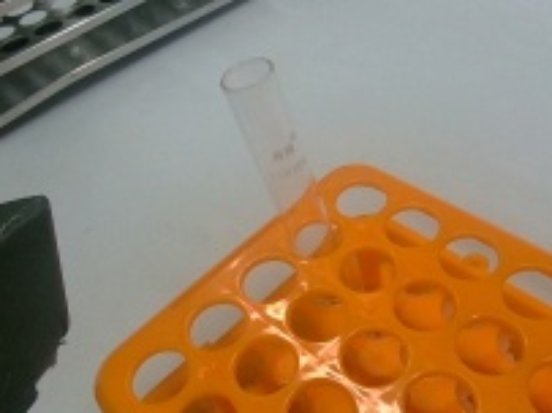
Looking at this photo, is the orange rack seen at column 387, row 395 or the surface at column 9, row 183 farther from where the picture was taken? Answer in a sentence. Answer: Depth comparison of the orange rack seen at column 387, row 395 and the surface at column 9, row 183: the farther is the surface at column 9, row 183.
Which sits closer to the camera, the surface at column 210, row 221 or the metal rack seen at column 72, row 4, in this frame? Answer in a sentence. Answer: For the surface at column 210, row 221 versus the metal rack seen at column 72, row 4, closer to the camera is the surface at column 210, row 221.
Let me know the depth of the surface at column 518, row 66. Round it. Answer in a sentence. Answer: From where the picture was taken, the surface at column 518, row 66 is about 33 cm away.
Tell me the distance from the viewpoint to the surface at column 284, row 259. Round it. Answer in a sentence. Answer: The camera sees the surface at column 284, row 259 at a depth of 20 cm.
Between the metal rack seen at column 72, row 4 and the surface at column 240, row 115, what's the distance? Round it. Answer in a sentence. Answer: The straight-line distance between the metal rack seen at column 72, row 4 and the surface at column 240, row 115 is 28 cm.
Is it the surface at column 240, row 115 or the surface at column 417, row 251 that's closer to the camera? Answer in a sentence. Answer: From the camera's viewpoint, the closer of the surface at column 240, row 115 and the surface at column 417, row 251 is the surface at column 240, row 115.
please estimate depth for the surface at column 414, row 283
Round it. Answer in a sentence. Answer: The surface at column 414, row 283 appears at a camera distance of 18 cm.
